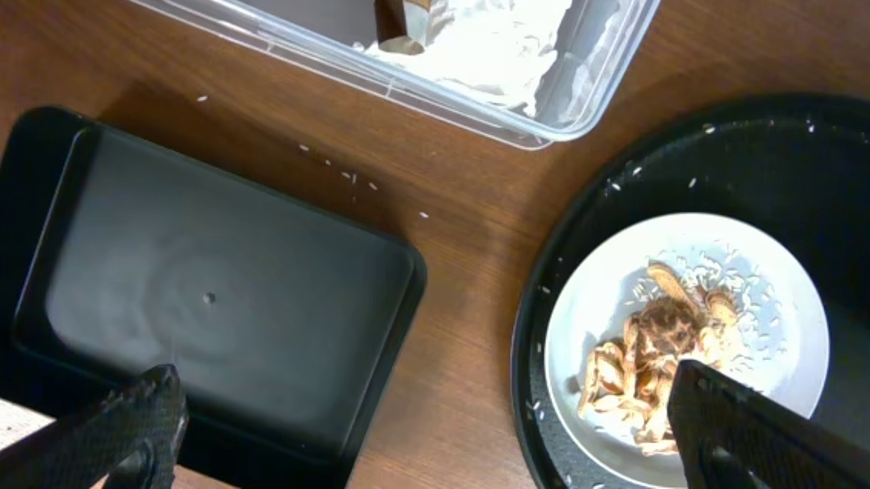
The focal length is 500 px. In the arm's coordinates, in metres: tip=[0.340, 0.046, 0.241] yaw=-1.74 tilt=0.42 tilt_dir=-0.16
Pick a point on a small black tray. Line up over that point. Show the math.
Small black tray: pixel (148, 263)
Spot straight below the gripper: (432, 249)
Offset right in the image ~ -0.199 m
Offset up in the image ~ -0.012 m
Image right, in the arm's axes = (cos(yaw), sin(yaw)) = (cos(-1.74), sin(-1.74)) = (-0.168, -0.986)
Image up, in the arm's axes = (-sin(yaw), cos(yaw)) = (0.986, -0.168)
Move = offset right * image right + offset up * image up = -0.199 * (-0.168, -0.986) + (-0.012) * (0.986, -0.168) = (0.022, 0.198) m
Target = tip + move = (0.340, 0.046) + (0.022, 0.198) = (0.362, 0.244) m
Length of the move = sqrt(0.022**2 + 0.198**2) = 0.199 m
Lined up already (within 0.02 m)? 0.199 >= 0.02, so no
